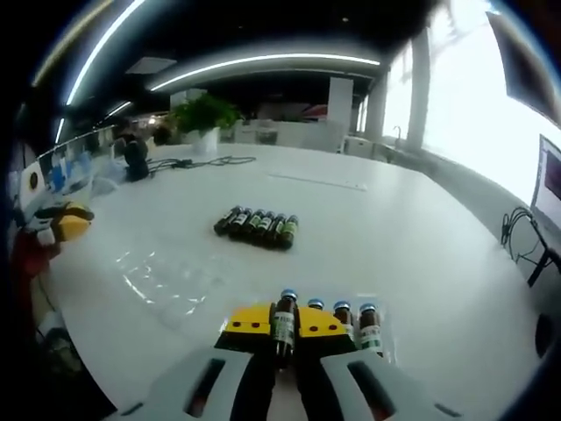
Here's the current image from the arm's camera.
What depth would a depth sensor at the camera report for the spot at pixel 354,284? Report lengths in inches. Roughly is fine.
=> Depth: 8 in.
Estimate the distance between the camera and the spot at pixel 133,213. Report lengths in inches. Roughly is fine.
=> Roughly 11 in.
Compute the depth of the spot at pixel 152,247 in camera coordinates. Report lengths in inches. Roughly is fine.
=> Maybe 8 in.
Tell me how far into the scene the spot at pixel 271,228 sits, measured from the camera. Report lengths in inches. Roughly is fine.
=> Around 10 in.
Seen from the camera, which is farther off, the spot at pixel 237,346 or the spot at pixel 214,73?
=> Looks like the spot at pixel 214,73.
Estimate the distance between the camera and the spot at pixel 319,275. Report lengths in inches. Roughly is fine.
=> I'd say 8 in.
If you stretched a string from the spot at pixel 133,213 straight to the spot at pixel 319,275, how long would it be? Report lengths in inches. Roughly is fine.
=> Close to 15 in.
